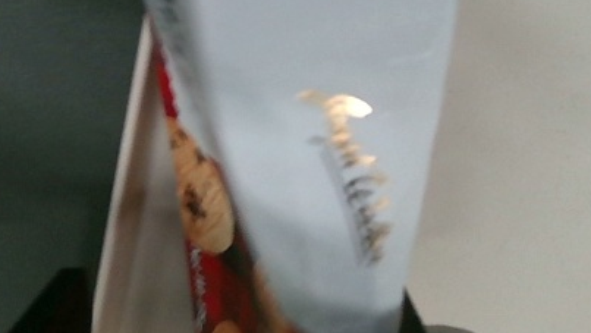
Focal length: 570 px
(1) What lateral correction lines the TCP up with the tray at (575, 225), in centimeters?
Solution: That's 13.3 centimeters to the right.
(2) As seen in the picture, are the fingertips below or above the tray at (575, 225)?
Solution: The fingertips appear below the tray at (575, 225) in the picture.
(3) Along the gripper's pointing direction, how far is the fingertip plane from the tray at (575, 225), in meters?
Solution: The tray at (575, 225) is 0.054 meters ahead.
